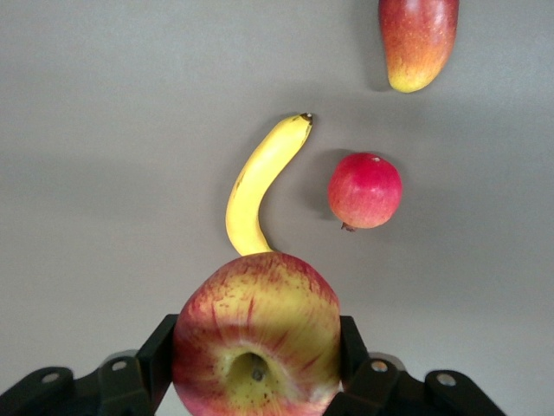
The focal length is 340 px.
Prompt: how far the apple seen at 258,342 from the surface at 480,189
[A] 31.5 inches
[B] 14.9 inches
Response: [B] 14.9 inches

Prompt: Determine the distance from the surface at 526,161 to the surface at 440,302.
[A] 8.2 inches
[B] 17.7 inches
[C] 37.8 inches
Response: [A] 8.2 inches

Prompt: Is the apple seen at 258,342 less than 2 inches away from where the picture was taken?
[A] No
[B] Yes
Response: [A] No

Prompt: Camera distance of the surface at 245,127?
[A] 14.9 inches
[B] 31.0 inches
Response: [A] 14.9 inches

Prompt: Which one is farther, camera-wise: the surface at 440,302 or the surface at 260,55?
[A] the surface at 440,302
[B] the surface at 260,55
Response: [A] the surface at 440,302

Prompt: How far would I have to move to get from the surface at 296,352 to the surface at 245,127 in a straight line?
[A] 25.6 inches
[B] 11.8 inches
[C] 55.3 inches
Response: [B] 11.8 inches

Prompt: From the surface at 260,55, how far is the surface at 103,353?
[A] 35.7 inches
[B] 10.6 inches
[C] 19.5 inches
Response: [C] 19.5 inches

